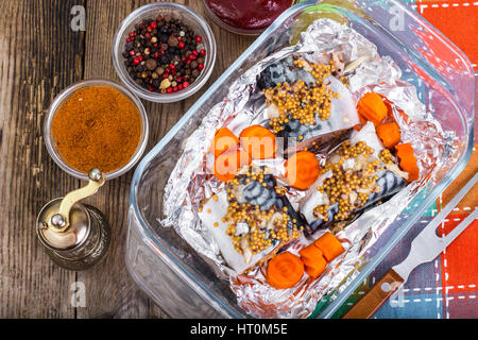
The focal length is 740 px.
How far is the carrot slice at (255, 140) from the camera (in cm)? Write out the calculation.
Edges: (239, 142), (275, 142)
Actual span ≈ 3.0 cm
Apparent span = 275 − 239 = 36 px
Distance from the camera = focal length × actual span ÷ apparent span = 740 × 3.0 ÷ 36 = 61.7 cm
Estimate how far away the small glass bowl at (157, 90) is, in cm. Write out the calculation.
Edges: (112, 51), (216, 51)
Actual span ≈ 8.9 cm
Apparent span = 216 − 112 = 104 px
Distance from the camera = focal length × actual span ÷ apparent span = 740 × 8.9 ÷ 104 = 63.3 cm
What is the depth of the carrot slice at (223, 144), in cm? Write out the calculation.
Edges: (211, 152), (237, 137)
Actual span ≈ 2.4 cm
Apparent span = √((237 − 211)² + (152 − 137)²) = 30 px
Distance from the camera = focal length × actual span ÷ apparent span = 740 × 2.4 ÷ 30 = 59.2 cm
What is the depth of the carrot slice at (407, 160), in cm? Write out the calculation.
Edges: (402, 143), (412, 181)
Actual span ≈ 3.3 cm
Apparent span = √((412 − 402)² + (181 − 143)²) = 39 px
Distance from the camera = focal length × actual span ÷ apparent span = 740 × 3.3 ÷ 39 = 62.6 cm
